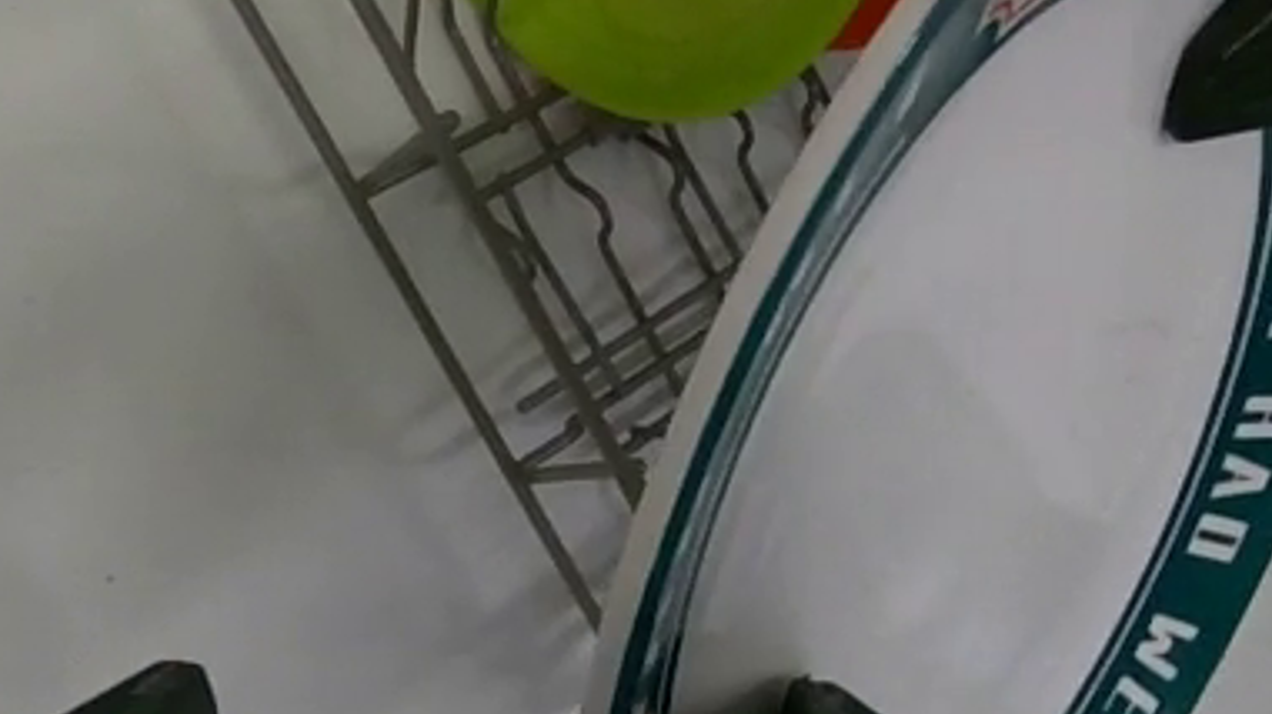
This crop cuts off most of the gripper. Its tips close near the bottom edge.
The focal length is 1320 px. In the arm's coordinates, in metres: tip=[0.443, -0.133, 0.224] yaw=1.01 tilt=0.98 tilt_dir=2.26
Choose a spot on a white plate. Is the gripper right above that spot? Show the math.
White plate: at (1076, 452)
Going straight down, the gripper lands at: (180, 640)
Offset right in the image ≈ 0.093 m
Offset up in the image ≈ 0.032 m
Image right, in the arm's axes = (cos(yaw), sin(yaw)) = (cos(1.01), sin(1.01)) = (0.532, 0.847)
Image up, in the arm's axes = (-sin(yaw), cos(yaw)) = (-0.847, 0.532)
Move = offset right × image right + offset up × image up = 0.093 × (0.532, 0.847) + 0.032 × (-0.847, 0.532) = (0.022, 0.096) m
New position = tip + move = (0.443, -0.133) + (0.022, 0.096) = (0.465, -0.037) m
Length of the move = √(0.022² + 0.096²) = 0.098 m
Lined up (within 0.02 m)? 0.098 ≥ 0.02, so no
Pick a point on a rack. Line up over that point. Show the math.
Rack: at (609, 225)
Going straight down, the gripper lands at: (180, 640)
Offset right in the image ≈ 0.122 m
Offset up in the image ≈ 0.120 m
Image right, in the arm's axes = (cos(yaw), sin(yaw)) = (cos(1.01), sin(1.01)) = (0.532, 0.847)
Image up, in the arm's axes = (-sin(yaw), cos(yaw)) = (-0.847, 0.532)
Move = offset right × image right + offset up × image up = 0.122 × (0.532, 0.847) + 0.120 × (-0.847, 0.532) = (-0.037, 0.167) m
New position = tip + move = (0.443, -0.133) + (-0.037, 0.167) = (0.406, 0.034) m
Length of the move = √((-0.037)² + 0.167²) = 0.171 m
Already lined up (within 0.02 m)? 0.171 ≥ 0.02, so no
